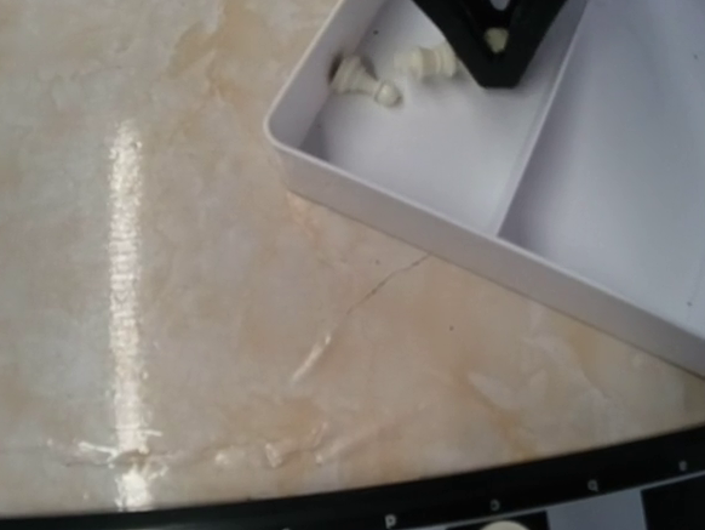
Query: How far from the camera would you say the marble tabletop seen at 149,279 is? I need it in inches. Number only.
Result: 8.5
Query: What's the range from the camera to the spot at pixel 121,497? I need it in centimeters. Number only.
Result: 19.4
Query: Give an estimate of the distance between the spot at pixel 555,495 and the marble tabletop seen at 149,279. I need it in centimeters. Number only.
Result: 15.5
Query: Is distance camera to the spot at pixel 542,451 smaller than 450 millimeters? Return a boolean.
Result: True
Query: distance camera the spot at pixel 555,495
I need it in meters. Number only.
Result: 0.178
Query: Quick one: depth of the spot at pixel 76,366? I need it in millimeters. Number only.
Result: 208
